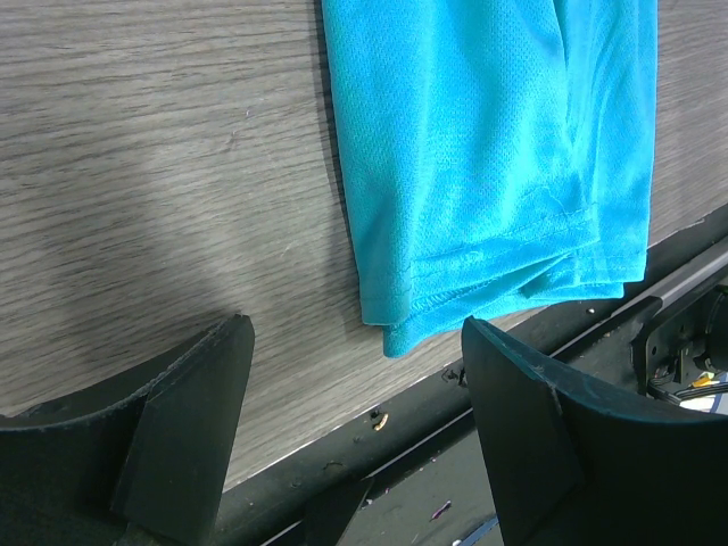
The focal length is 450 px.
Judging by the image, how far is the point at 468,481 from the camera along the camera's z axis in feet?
0.760

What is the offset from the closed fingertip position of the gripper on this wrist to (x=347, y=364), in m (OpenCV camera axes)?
(-0.004, 0.017, 0.030)

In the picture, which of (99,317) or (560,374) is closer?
(560,374)

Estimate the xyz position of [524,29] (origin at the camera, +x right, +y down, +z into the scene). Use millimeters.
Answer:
(63, -97, 174)

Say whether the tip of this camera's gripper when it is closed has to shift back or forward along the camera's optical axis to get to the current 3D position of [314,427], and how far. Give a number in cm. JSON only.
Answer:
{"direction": "forward", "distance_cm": 2.6}

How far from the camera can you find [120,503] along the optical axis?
0.070 m

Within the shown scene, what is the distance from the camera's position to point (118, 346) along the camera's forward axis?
0.133m

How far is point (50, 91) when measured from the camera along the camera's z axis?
0.116m

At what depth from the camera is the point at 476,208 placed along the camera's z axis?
0.190 metres

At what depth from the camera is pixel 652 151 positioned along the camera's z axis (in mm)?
255

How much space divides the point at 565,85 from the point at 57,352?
21.9cm

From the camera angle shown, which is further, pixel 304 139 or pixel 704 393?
pixel 704 393

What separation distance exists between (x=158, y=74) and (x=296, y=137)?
0.149 ft

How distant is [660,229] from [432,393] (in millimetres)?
204

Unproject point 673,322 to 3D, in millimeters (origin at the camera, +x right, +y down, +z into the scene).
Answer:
(218, 33, 312)

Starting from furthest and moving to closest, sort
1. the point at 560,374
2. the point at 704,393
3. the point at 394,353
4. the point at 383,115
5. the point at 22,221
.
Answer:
the point at 704,393, the point at 394,353, the point at 383,115, the point at 22,221, the point at 560,374

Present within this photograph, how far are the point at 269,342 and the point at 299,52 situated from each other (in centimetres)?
10.1

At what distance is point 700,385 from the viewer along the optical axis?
0.343m

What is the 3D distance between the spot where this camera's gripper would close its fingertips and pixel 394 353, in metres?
0.034

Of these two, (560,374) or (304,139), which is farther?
(304,139)

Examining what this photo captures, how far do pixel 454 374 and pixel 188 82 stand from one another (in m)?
0.185

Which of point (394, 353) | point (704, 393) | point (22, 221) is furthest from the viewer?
point (704, 393)

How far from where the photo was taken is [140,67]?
0.126 m

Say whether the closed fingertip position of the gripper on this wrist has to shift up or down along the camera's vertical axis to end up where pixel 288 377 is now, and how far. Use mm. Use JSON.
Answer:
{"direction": "down", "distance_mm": 19}

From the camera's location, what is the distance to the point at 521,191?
198 millimetres

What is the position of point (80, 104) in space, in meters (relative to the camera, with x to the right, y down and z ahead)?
(-0.077, -0.046, 0.120)

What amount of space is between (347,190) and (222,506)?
0.443 feet
